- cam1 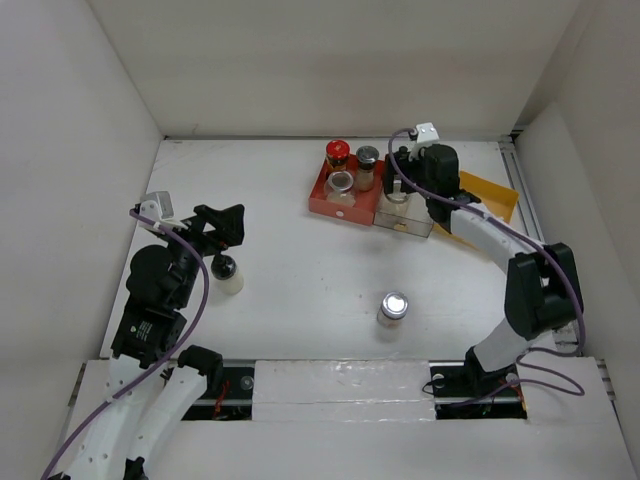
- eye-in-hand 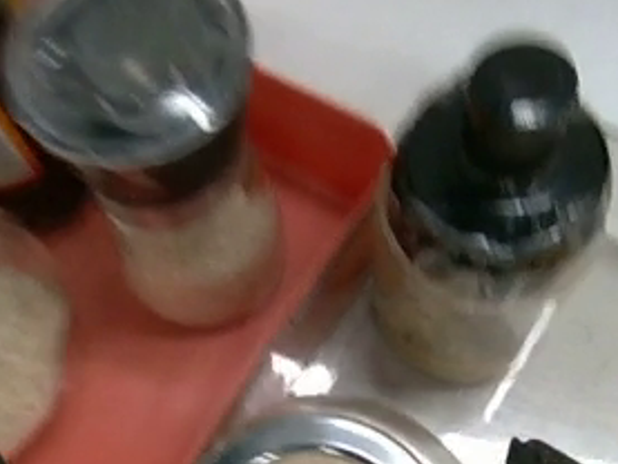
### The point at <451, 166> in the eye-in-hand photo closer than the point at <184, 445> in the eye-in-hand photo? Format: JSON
{"value": true}

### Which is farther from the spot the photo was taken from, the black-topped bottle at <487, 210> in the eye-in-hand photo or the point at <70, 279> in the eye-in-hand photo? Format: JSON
{"value": "point at <70, 279> in the eye-in-hand photo"}

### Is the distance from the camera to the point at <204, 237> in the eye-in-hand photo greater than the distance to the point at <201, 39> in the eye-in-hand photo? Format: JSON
{"value": true}

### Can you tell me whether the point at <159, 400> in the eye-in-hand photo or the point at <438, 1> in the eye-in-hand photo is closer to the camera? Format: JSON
{"value": "point at <159, 400> in the eye-in-hand photo"}

